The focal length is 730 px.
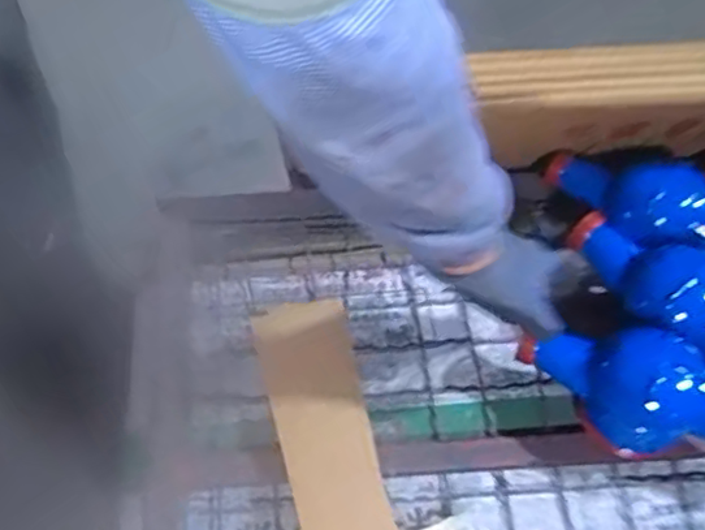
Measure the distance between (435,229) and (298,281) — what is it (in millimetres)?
313

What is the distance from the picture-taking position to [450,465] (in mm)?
634

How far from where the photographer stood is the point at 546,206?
30.39 inches

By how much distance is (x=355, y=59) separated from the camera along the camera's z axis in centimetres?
31.2

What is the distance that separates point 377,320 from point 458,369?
3.54 inches

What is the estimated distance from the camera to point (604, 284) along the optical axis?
0.71 metres

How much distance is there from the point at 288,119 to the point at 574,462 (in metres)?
0.43

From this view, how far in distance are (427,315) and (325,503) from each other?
0.22 meters

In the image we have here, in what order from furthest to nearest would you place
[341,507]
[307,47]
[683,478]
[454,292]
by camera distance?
[454,292] → [683,478] → [341,507] → [307,47]

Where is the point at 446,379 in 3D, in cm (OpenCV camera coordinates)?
(8.5, 10.6, 68.1)

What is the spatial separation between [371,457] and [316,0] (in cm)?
42.1

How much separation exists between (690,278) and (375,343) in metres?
0.28

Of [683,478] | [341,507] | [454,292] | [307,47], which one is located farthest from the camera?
[454,292]

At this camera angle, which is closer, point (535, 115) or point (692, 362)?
point (692, 362)

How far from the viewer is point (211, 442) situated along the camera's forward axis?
2.132 ft

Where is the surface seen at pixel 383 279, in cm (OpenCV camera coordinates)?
(2.9, 1.5, 74.2)

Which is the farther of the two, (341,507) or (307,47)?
(341,507)

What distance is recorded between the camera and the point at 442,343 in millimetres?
701

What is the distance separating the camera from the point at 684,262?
2.118 feet

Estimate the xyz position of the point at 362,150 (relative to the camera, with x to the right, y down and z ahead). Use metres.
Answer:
(0.004, -0.057, 0.364)

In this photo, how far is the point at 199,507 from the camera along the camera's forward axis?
0.61 meters

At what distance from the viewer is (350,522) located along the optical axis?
1.844ft
